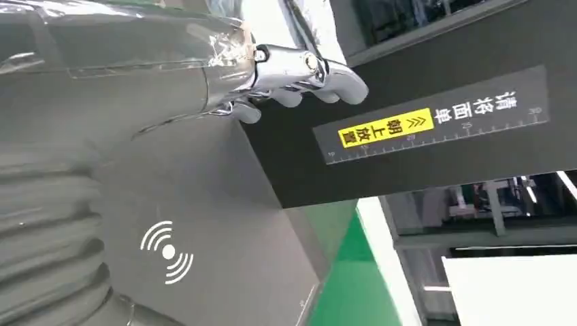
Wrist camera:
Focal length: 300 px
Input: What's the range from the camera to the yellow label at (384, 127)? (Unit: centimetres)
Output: 27.9 centimetres
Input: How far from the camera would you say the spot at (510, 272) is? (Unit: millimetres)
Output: 2524 millimetres
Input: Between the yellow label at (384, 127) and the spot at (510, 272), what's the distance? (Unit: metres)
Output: 3.064 metres
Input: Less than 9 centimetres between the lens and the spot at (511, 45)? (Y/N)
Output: N
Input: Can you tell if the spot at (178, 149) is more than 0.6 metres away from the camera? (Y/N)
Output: N
